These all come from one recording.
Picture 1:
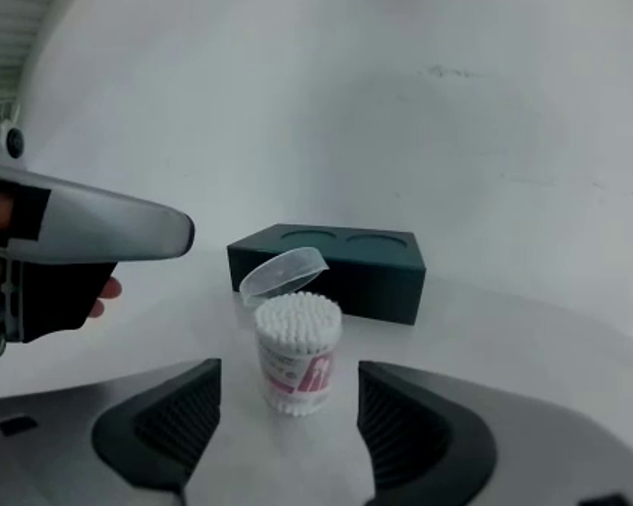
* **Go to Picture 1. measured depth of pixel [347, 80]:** 299 mm
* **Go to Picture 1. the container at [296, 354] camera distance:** 125 mm
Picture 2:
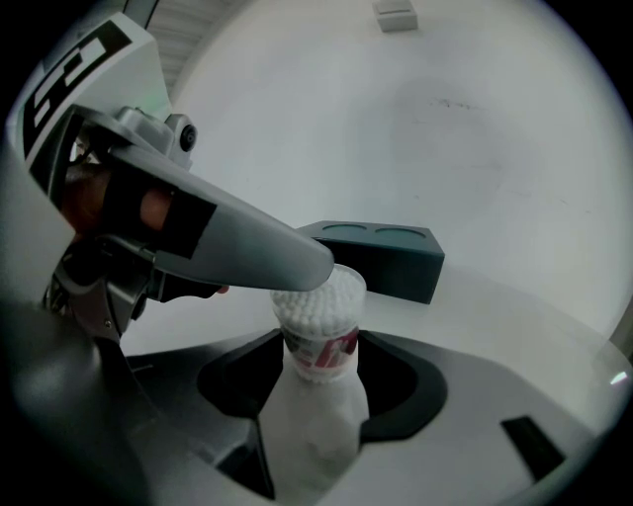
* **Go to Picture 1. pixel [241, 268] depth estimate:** 292 mm
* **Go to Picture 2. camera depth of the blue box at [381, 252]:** 173 mm
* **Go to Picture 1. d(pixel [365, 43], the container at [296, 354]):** 412 mm
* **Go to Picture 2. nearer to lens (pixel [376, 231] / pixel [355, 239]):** Pixel [355, 239]
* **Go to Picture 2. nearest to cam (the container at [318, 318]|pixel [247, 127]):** The container at [318, 318]
